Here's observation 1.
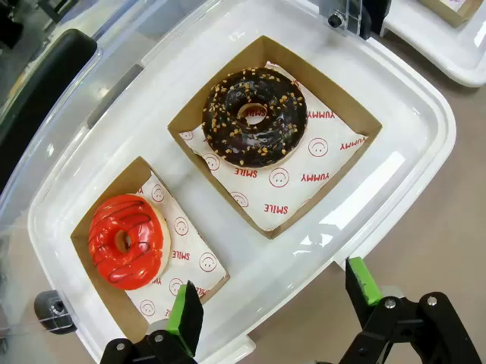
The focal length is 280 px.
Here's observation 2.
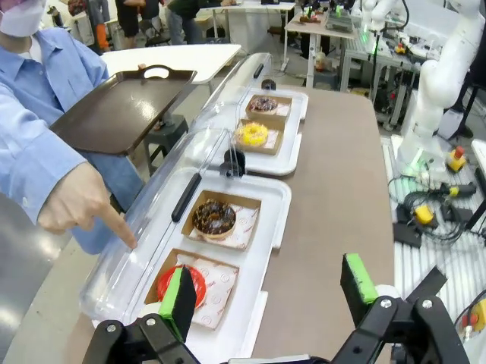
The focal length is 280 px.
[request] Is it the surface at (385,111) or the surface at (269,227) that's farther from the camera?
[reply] The surface at (385,111).
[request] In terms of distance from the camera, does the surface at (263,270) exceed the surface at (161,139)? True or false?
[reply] False.
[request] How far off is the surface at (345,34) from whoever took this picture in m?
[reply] 1.866 metres.
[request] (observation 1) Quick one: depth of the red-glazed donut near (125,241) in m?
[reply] 0.245 metres.
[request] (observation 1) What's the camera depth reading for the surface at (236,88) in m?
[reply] 0.225 metres.
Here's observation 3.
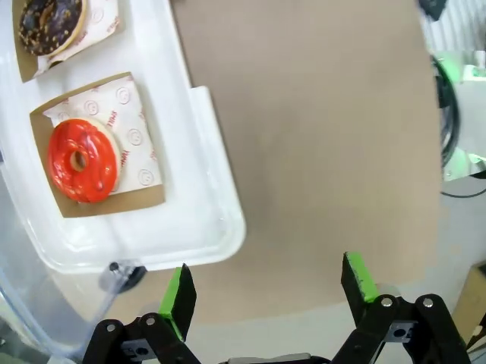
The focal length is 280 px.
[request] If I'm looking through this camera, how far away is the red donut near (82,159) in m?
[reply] 0.254 metres.
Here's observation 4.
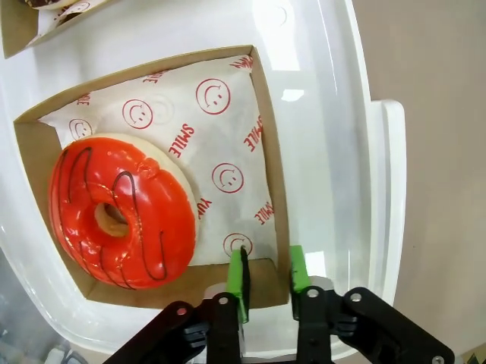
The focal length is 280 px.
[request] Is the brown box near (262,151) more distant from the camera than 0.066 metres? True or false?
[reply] True.
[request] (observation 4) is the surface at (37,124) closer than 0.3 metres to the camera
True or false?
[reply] True.
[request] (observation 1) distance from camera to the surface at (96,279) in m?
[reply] 0.247 metres.
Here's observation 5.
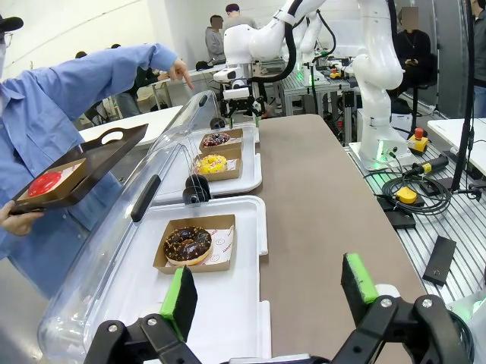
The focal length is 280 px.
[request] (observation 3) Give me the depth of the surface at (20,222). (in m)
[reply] 0.299 metres.
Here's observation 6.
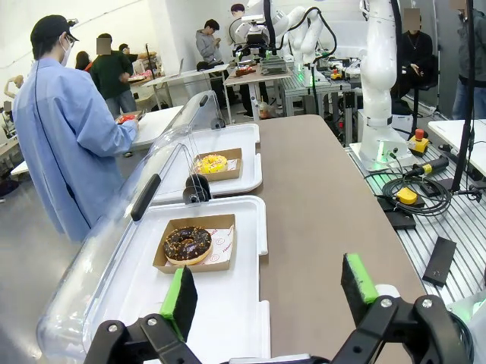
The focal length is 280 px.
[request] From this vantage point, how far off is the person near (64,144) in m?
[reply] 0.747 metres.
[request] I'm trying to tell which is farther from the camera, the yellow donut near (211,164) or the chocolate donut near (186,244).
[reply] The yellow donut.
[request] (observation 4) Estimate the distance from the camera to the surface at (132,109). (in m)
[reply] 0.137 metres.
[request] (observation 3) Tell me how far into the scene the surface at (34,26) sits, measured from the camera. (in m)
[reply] 0.195 metres.
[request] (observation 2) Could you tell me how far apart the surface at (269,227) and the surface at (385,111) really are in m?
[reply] 2.503 metres.
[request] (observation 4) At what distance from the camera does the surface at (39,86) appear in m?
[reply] 0.140 metres.
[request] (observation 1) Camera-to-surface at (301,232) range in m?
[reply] 0.232 metres.
